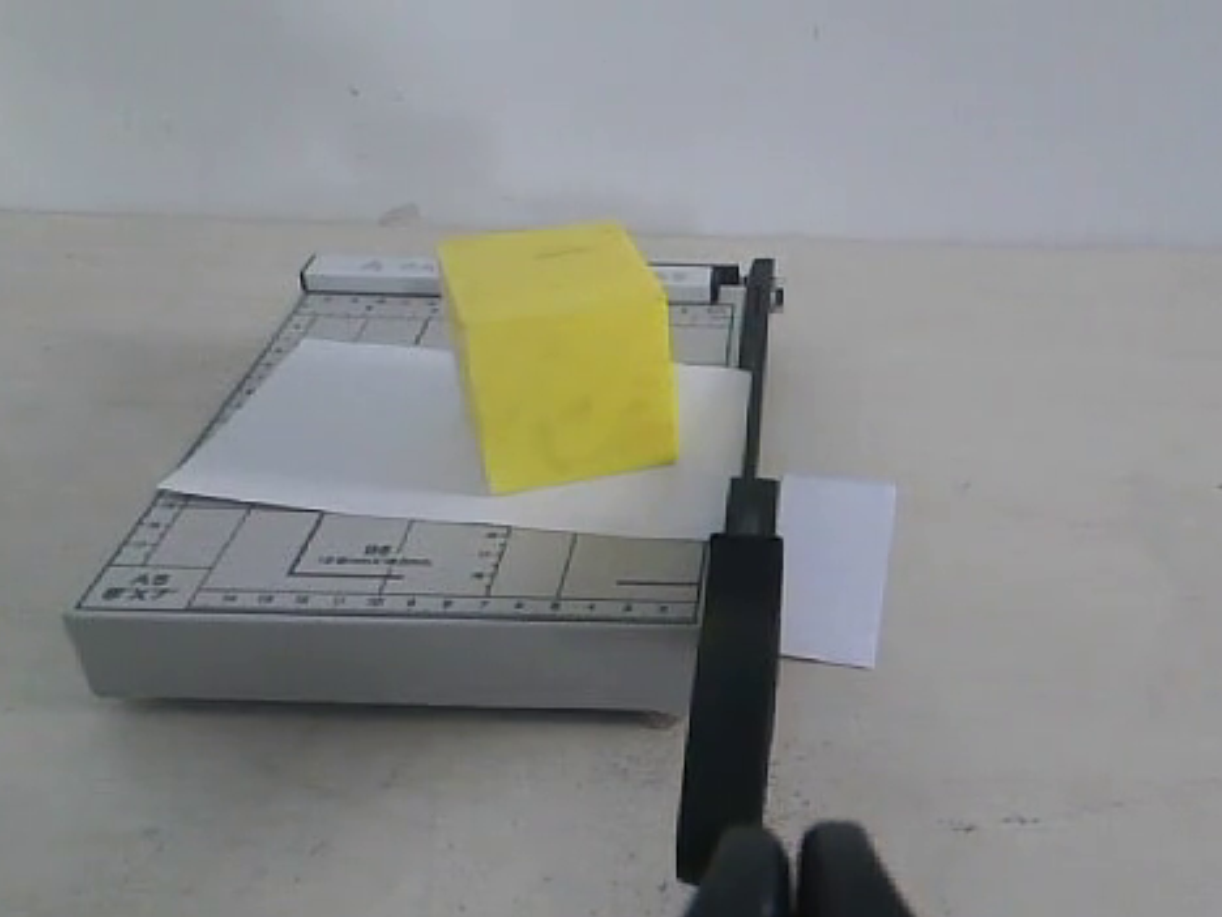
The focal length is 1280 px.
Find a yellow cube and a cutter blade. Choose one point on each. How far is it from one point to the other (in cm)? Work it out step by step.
Yellow cube: pixel (562, 353), depth ≈ 38.4 cm
Cutter blade: pixel (740, 560), depth ≈ 32.7 cm
Gap in the image plane ≈ 8.3 cm
Depth gap = 38.4 − 32.7 = 5.7 cm
Total distance = √(gap in the image plane² + depth gap²) = √(8.3² + 5.7²) = 10.1 cm
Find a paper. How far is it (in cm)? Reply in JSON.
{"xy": [338, 432], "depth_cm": 43.3}
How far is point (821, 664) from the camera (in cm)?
39.8
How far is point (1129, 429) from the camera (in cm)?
51.3
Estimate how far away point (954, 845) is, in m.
0.34
